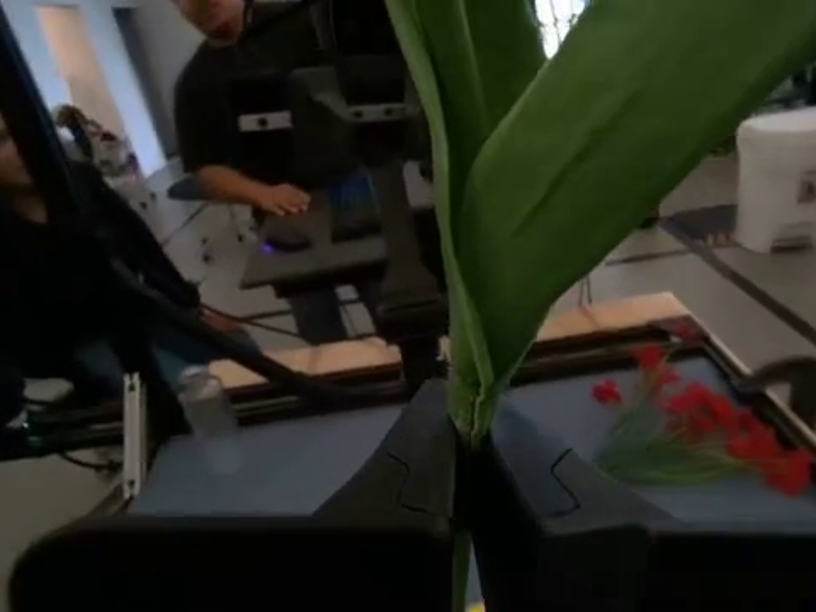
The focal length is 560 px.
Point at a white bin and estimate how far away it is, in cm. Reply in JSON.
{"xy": [796, 143], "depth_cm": 244.9}
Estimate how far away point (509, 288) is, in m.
0.083
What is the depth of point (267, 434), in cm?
72.7
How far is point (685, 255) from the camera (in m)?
2.884
